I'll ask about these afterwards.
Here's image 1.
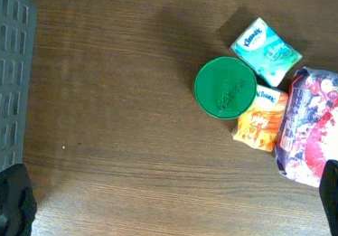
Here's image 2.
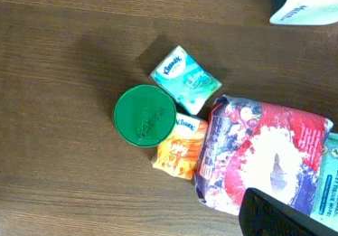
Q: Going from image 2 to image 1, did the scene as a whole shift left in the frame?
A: No
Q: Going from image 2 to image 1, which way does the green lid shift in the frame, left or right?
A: Right
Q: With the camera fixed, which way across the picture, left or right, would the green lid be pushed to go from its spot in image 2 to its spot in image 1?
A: Right
